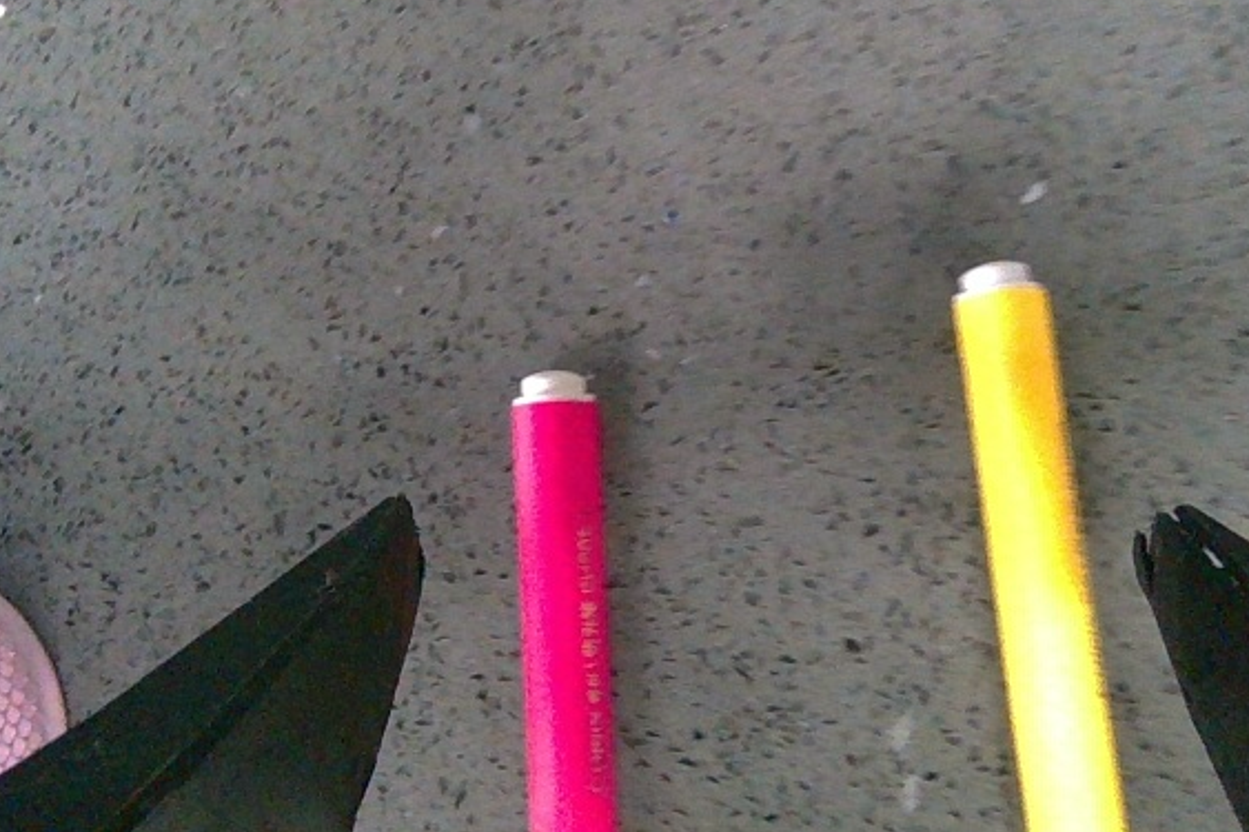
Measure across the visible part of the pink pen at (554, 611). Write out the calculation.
Actual size ≈ 1.5 cm
Endpoints: (522, 613), (606, 610)
Size in pixels = √((606 − 522)² + (613 − 610)²) = 84 px
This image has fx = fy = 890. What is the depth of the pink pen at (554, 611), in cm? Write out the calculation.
Distance from the camera = focal length × actual size / size in pixels = 890 × 1.5 / 84 = 15.9 cm
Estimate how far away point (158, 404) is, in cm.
18.2
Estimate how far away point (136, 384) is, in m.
0.184
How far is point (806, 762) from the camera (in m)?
0.155
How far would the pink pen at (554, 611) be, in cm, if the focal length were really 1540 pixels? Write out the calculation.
Distance from the camera = focal length × actual size / size in pixels = 1540 × 1.5 / 84 = 27.5 cm
